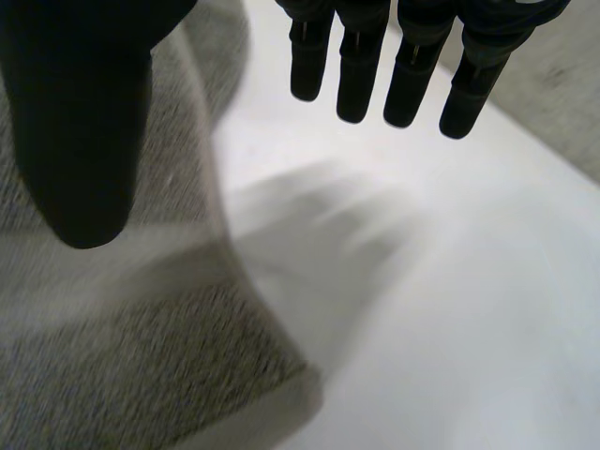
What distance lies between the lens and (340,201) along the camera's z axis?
23.6cm

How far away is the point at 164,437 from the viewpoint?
4.74 inches

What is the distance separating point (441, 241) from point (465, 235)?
0.029 metres

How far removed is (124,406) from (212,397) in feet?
0.096

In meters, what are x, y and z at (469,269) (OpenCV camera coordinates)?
(0.112, 0.031, 0.240)

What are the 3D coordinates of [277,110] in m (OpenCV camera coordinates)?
(-0.015, -0.084, 0.279)

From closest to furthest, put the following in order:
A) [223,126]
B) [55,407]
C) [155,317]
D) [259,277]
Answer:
1. [55,407]
2. [155,317]
3. [259,277]
4. [223,126]

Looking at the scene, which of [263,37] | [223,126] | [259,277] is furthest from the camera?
[263,37]

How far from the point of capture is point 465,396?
0.570 feet

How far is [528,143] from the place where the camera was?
483mm

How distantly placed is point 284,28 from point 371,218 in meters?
0.270

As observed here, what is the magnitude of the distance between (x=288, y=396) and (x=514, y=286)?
0.183 m

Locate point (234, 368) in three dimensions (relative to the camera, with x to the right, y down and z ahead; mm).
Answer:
(-24, 57, 143)

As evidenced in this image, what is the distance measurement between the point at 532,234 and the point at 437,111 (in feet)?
0.588

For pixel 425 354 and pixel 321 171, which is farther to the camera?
pixel 321 171

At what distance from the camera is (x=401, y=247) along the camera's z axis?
22.9cm

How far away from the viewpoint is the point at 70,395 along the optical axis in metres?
0.117

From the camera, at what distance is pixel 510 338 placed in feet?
0.695

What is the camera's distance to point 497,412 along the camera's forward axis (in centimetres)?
17.4

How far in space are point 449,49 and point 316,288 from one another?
529mm

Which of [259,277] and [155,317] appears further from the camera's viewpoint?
[259,277]

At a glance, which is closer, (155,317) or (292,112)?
(155,317)

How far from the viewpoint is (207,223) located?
0.601 ft
